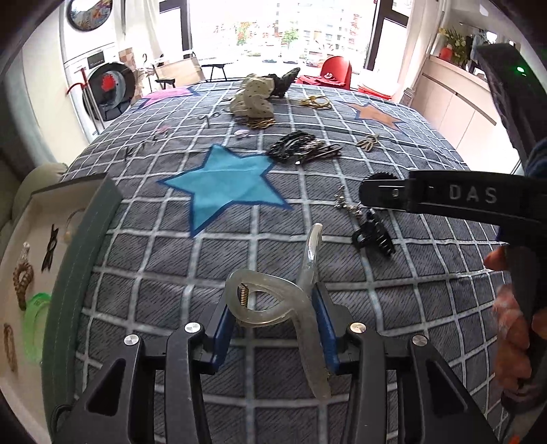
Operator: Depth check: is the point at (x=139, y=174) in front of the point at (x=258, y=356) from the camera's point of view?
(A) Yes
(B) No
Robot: B
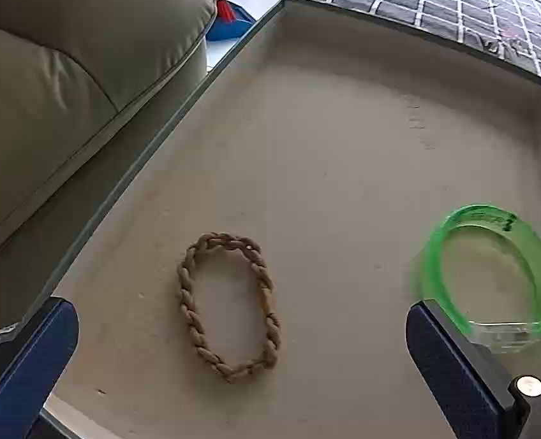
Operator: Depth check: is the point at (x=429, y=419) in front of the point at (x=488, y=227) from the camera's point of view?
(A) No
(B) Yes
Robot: B
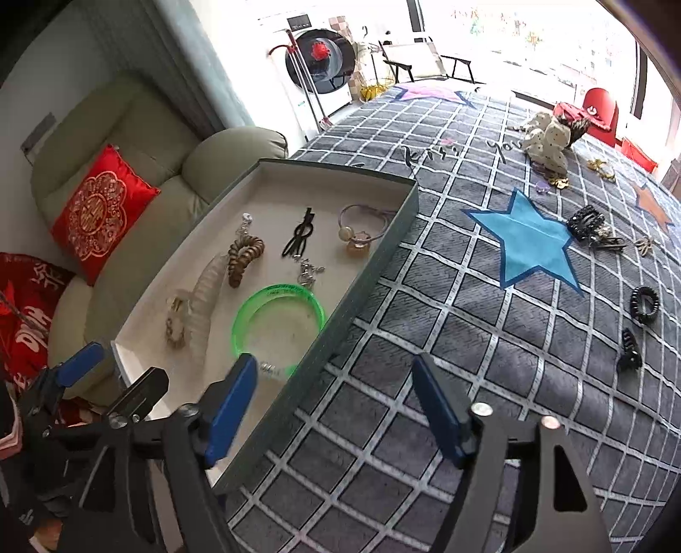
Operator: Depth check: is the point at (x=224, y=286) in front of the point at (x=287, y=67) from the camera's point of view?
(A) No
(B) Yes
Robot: B
